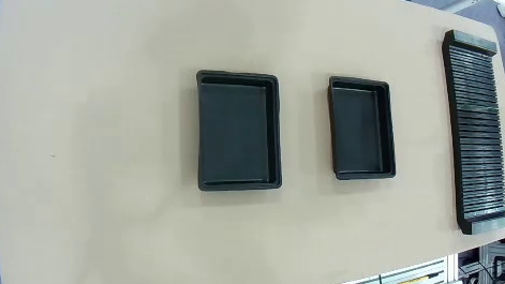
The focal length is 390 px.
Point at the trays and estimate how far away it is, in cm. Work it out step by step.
Position in the image: (240, 130)
Endpoints: (237, 73), (240, 190)
Apparent size = √((240 − 237)² + (190 − 73)²) = 117 px
Actual size ≈ 19.0 cm
Depth = focal length × actual size ÷ apparent size = 390 × 19.0 ÷ 117 = 63.3 cm
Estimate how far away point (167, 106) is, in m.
0.590
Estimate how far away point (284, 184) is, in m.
0.669
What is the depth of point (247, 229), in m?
0.643
